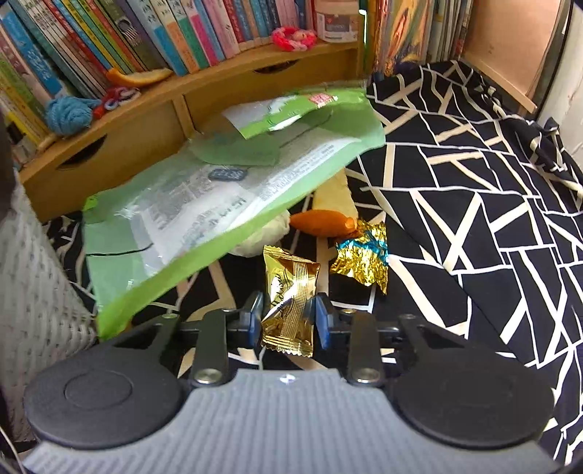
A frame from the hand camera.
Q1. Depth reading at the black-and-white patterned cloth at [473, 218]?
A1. 8.4 inches

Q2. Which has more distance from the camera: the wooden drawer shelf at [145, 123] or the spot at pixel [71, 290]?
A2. The wooden drawer shelf at [145, 123]

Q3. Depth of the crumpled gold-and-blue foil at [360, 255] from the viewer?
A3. 7.2 inches

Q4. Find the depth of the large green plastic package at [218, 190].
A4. 8.7 inches

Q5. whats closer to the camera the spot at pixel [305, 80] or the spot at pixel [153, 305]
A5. The spot at pixel [153, 305]

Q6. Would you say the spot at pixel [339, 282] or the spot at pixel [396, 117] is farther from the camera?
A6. The spot at pixel [396, 117]

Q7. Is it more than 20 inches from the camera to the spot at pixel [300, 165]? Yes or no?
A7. No

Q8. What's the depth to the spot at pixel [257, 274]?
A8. 7.9 inches

